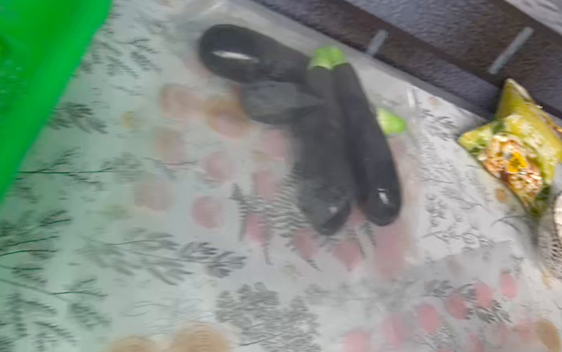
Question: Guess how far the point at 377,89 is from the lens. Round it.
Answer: about 50 cm

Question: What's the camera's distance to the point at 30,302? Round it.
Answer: about 30 cm

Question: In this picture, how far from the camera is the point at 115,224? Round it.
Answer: about 34 cm

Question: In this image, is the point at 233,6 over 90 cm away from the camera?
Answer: no

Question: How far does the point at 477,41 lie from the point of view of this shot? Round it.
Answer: about 53 cm

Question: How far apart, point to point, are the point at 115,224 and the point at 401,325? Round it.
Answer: about 24 cm

